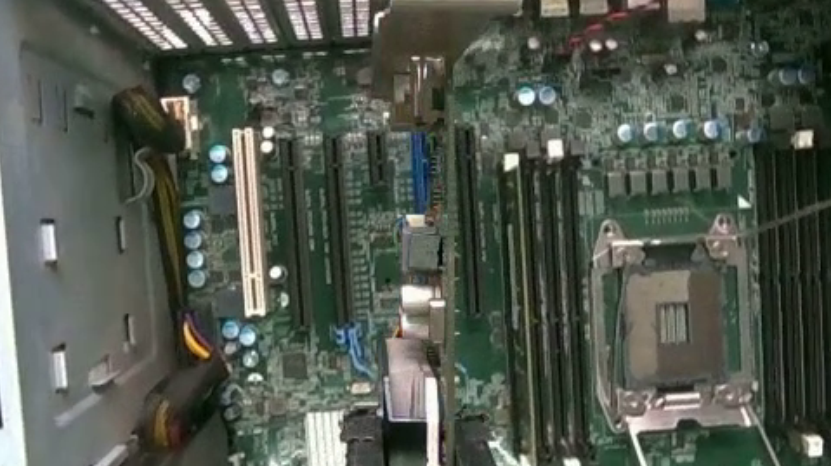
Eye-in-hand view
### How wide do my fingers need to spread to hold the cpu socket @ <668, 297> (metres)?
Around 0.077 metres

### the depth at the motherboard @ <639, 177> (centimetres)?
Around 32.0 centimetres

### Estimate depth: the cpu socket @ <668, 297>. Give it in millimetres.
Around 327 millimetres

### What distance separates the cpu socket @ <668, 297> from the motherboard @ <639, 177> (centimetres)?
Around 6.0 centimetres

